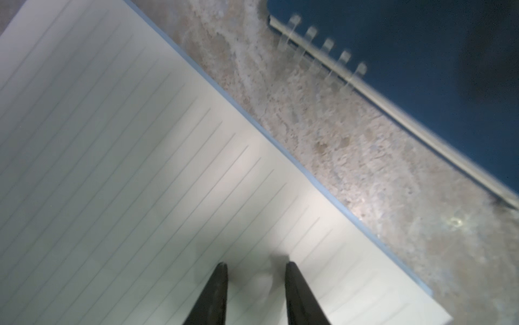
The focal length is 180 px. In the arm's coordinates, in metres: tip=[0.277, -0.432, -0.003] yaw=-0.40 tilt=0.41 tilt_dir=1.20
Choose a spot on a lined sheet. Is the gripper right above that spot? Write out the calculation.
Lined sheet: pixel (146, 186)
Spot straight below the gripper: (256, 267)
Gap right in the picture ≈ -0.055 m
Gap up in the picture ≈ 0.041 m
Picture right, in the arm's axes = (cos(yaw), sin(yaw)) = (cos(-0.40), sin(-0.40)) = (0.921, -0.389)
Picture up, in the arm's axes = (-sin(yaw), cos(yaw)) = (0.389, 0.921)
Move = gap right × picture right + gap up × picture up = -0.055 × (0.921, -0.389) + 0.041 × (0.389, 0.921) = (-0.035, 0.059) m
Target = tip + move = (0.277, -0.432) + (-0.035, 0.059) = (0.242, -0.373) m
Length of the move = √((-0.035)² + 0.059²) = 0.069 m
Lined up (within 0.02 m)? 0.069 ≥ 0.02, so no
